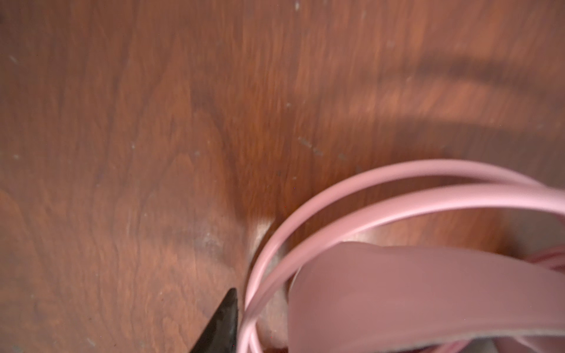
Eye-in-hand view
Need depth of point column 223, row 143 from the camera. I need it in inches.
3.3 in
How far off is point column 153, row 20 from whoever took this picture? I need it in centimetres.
6.7 cm
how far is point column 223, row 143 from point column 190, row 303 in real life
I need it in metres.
0.090 m
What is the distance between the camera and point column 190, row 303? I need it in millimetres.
114 mm
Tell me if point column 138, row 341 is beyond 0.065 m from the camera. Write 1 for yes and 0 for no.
1
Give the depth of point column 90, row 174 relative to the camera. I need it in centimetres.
8.4 cm
